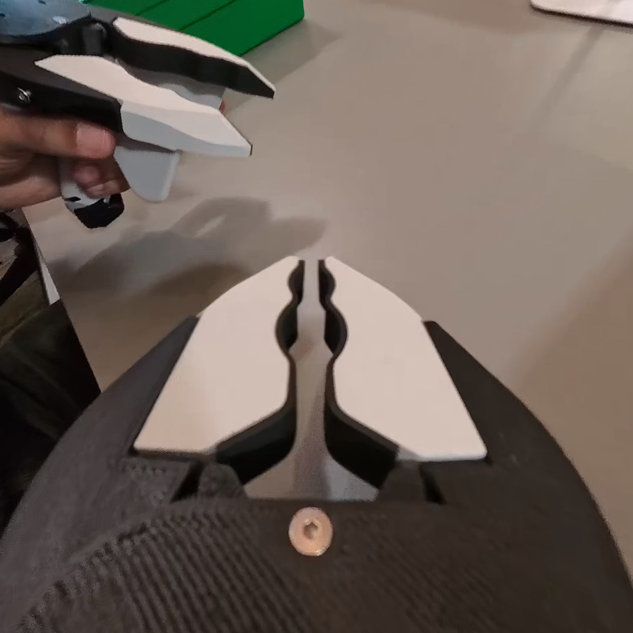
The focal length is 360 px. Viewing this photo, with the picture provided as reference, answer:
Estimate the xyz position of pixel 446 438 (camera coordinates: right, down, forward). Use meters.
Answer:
(0.024, 0.022, 0.070)

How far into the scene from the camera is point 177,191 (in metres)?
0.28

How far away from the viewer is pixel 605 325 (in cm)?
17.1

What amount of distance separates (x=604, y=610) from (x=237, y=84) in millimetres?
244

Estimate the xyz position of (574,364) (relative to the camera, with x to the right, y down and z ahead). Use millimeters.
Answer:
(115, 21, 166)

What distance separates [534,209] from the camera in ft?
0.68

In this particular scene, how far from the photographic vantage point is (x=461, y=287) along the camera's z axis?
19.4 cm

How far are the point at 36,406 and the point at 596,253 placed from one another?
368 mm

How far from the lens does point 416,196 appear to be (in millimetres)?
232

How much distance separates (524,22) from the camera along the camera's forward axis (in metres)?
0.30

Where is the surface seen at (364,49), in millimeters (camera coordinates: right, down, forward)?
(47, -267, 336)

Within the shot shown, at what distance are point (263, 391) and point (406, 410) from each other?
0.097 feet

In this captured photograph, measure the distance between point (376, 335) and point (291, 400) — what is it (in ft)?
0.09

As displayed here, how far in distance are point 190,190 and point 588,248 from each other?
270 mm

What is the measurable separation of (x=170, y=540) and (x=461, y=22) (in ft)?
1.47

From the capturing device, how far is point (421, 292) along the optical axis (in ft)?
0.65

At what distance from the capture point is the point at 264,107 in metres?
0.32

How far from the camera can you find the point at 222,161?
11.48 inches
